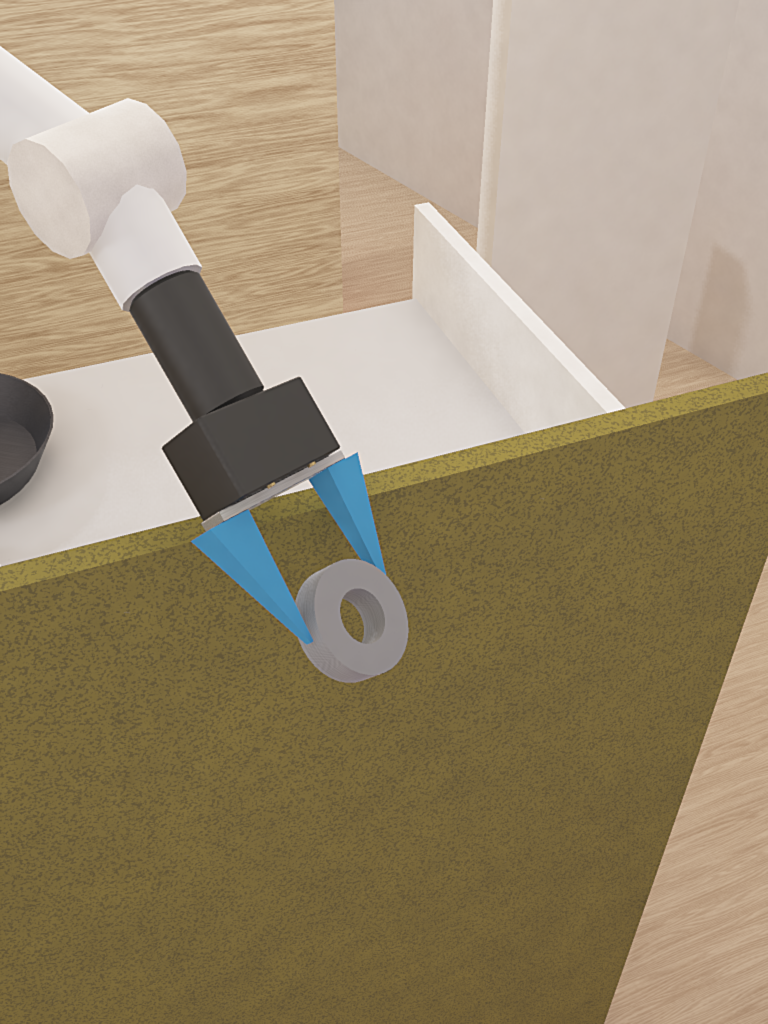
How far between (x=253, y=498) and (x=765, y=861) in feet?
4.653

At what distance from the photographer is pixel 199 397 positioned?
559 mm

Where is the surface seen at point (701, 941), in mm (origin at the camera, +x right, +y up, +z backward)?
(479, -649, -1564)

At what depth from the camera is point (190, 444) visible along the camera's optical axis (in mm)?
547

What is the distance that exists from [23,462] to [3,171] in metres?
0.540

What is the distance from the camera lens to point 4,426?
1.179m

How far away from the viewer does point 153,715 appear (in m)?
0.685

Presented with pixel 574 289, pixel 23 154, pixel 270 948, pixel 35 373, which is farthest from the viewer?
pixel 574 289

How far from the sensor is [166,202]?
58.2cm

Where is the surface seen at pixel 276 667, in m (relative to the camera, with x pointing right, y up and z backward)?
(-0.073, -0.105, -0.702)

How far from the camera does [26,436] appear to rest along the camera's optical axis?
116.5cm

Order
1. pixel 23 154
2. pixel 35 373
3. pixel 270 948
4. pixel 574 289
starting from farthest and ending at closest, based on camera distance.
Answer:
1. pixel 574 289
2. pixel 35 373
3. pixel 270 948
4. pixel 23 154

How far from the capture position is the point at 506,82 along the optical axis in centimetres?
148.1

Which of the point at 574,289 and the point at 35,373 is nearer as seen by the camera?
the point at 35,373

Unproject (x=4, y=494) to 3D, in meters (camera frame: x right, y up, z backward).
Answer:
(-0.392, 0.018, -1.070)

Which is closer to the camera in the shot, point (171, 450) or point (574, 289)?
point (171, 450)

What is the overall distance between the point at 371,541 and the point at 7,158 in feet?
0.959

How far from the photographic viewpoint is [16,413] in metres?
1.183

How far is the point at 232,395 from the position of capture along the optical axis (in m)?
0.558

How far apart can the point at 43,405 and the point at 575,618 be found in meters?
0.662

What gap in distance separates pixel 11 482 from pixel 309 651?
61.1cm

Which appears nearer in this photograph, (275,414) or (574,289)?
(275,414)

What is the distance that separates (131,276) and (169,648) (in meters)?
0.233
